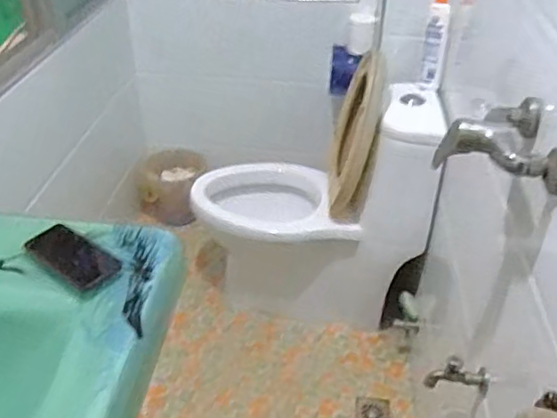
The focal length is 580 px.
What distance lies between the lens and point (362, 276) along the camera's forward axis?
1.86m

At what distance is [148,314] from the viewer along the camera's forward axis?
859mm

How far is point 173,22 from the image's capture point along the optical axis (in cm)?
218.7

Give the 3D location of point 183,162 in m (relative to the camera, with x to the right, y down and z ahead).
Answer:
(-0.365, -0.180, 2.240)

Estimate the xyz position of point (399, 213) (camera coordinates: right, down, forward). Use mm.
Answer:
(354, 12, 1692)

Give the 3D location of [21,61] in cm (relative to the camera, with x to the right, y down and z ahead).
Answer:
(-65.9, -37.8, 149.2)

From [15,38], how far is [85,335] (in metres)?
1.05

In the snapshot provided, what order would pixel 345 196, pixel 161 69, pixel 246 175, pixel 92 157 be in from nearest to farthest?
pixel 345 196 → pixel 246 175 → pixel 92 157 → pixel 161 69

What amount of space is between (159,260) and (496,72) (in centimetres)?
109.6

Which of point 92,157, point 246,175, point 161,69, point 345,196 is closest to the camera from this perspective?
point 345,196

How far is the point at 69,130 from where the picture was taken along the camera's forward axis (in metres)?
2.09

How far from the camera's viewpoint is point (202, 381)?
5.666 ft

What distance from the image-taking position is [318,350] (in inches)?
72.50

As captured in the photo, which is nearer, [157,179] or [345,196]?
[345,196]

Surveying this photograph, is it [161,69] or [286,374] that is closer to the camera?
[286,374]

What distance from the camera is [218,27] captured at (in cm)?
223.9

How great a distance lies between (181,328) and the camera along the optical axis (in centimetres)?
188.2

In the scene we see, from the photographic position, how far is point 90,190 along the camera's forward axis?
2062 mm

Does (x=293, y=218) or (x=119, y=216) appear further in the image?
(x=119, y=216)

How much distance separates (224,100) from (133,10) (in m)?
0.51

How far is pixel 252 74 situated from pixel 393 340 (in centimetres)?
117.1

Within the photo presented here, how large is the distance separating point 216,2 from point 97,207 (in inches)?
34.80

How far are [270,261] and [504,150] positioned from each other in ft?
4.04
